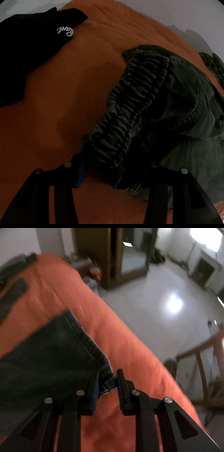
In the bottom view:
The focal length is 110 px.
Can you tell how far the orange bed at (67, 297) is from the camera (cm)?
28.4cm.
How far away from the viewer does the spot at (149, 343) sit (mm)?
810mm.
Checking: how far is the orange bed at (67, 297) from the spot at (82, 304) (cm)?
6.4cm.
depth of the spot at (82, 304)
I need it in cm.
27.6cm.
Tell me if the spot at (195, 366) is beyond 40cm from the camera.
Yes.
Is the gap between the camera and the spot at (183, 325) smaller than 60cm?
No.
